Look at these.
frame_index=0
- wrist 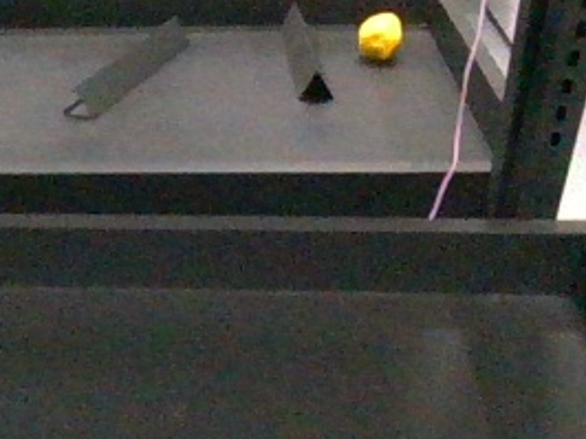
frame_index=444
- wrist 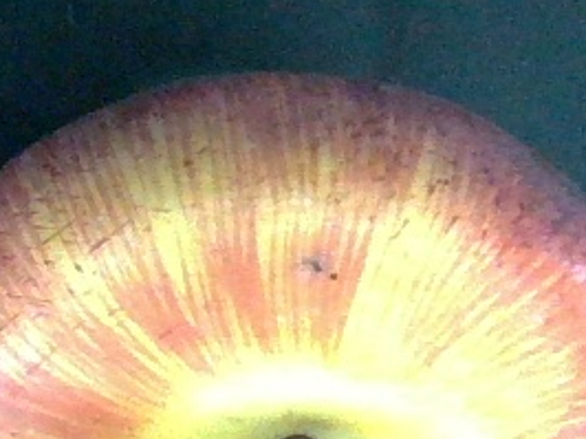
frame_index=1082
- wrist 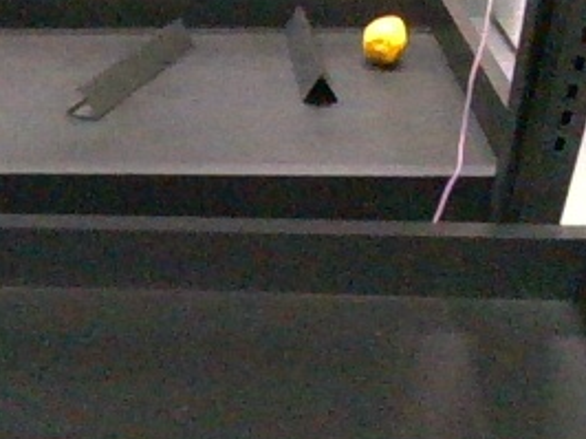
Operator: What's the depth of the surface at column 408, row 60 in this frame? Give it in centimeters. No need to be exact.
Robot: about 143 centimeters
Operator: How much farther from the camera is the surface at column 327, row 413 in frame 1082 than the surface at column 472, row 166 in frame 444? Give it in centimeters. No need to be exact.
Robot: 64 centimeters
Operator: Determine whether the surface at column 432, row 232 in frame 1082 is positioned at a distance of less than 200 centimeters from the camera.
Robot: yes
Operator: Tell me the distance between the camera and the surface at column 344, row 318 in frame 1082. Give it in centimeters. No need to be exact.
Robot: about 83 centimeters
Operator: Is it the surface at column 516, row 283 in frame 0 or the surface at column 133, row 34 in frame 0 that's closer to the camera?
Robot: the surface at column 516, row 283 in frame 0
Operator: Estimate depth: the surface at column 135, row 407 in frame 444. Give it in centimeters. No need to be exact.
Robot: about 6 centimeters
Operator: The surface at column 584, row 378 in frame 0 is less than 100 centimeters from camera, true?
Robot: yes
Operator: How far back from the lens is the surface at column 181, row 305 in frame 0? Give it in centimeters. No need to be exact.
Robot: about 83 centimeters
